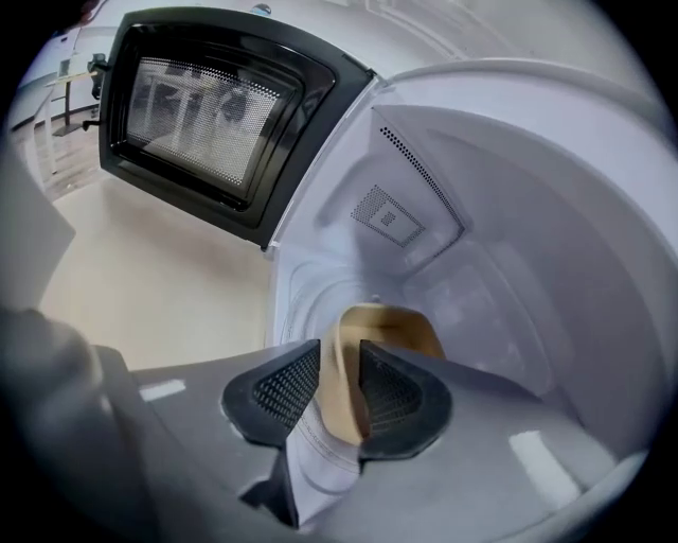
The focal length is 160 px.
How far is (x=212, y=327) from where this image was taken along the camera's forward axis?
0.180 meters

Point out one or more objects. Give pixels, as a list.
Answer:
- tan food container [398, 325]
- black-framed door window [211, 107]
- white cavity floor [317, 285]
